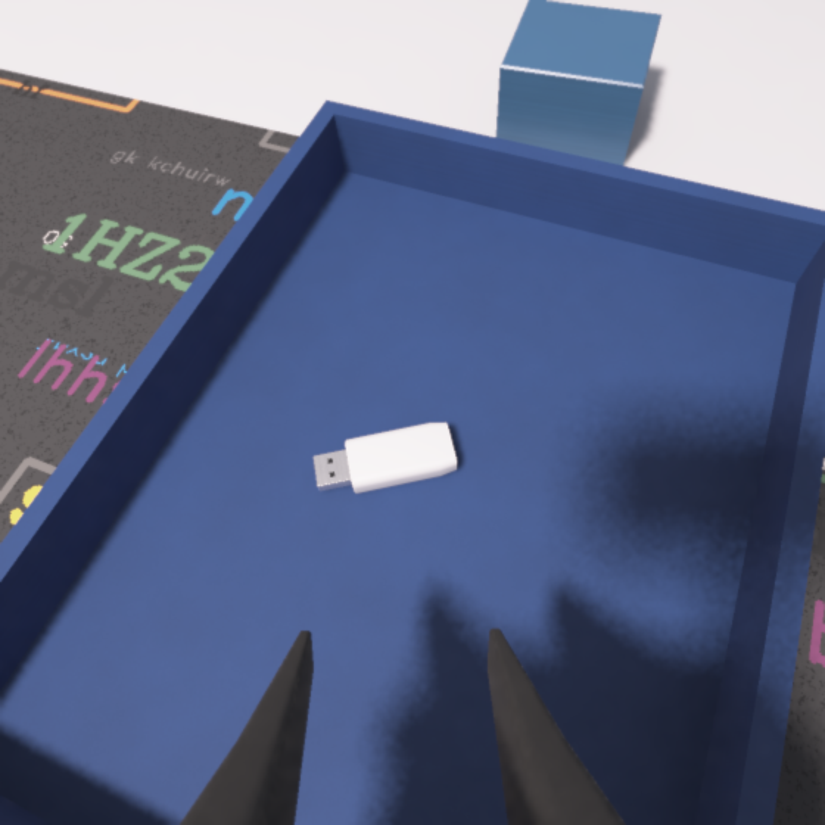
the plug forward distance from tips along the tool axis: 9.3 centimetres.
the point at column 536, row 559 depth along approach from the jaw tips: 6.9 centimetres.
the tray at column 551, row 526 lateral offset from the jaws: Right by 5.1 centimetres.
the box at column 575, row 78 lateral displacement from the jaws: Right by 7.5 centimetres.
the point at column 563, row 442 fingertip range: 11.8 centimetres.
